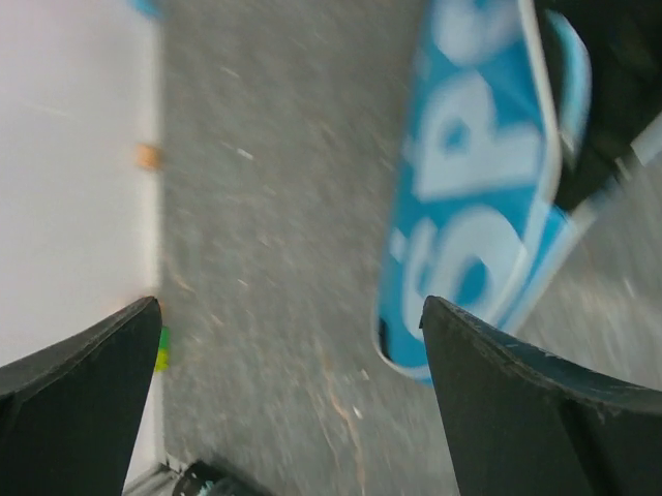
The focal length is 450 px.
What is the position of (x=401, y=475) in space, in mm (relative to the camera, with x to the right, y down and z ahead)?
(76, 247, 488)

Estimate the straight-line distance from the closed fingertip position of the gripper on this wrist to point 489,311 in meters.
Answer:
0.143

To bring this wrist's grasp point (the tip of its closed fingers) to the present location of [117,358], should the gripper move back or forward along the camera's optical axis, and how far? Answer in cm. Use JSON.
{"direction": "back", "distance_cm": 4.2}

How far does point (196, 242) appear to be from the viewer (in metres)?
0.586

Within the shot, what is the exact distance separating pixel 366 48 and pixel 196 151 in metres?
0.252

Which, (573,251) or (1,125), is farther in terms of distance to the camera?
(1,125)

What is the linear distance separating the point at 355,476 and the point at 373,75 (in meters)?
0.439

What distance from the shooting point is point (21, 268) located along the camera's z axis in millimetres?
488

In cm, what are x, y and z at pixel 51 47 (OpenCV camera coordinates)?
(-31.9, -22.9, 48.3)

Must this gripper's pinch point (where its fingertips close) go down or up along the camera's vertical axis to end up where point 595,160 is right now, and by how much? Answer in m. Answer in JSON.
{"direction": "up", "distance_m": 0.060}

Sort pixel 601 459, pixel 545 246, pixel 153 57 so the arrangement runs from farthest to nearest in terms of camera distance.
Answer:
pixel 153 57, pixel 545 246, pixel 601 459

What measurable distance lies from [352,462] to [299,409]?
8.4 cm

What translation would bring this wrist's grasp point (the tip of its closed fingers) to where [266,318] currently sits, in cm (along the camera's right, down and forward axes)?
(-6.7, 6.8, 39.8)

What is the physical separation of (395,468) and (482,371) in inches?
17.42

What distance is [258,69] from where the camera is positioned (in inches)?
19.87

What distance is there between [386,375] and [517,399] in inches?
16.04

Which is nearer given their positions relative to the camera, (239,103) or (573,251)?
(573,251)

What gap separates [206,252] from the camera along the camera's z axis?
0.578 m

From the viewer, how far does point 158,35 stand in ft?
1.872

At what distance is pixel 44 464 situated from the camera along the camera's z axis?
0.245 ft

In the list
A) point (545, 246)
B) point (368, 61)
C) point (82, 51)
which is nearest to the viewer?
point (545, 246)

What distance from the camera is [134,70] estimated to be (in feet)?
1.903

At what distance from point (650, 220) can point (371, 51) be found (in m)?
0.279

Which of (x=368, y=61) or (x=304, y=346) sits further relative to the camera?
(x=304, y=346)

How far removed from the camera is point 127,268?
2.015 feet

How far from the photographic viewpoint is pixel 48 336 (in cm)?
52.8

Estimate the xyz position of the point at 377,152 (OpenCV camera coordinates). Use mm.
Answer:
(45, -96, 452)
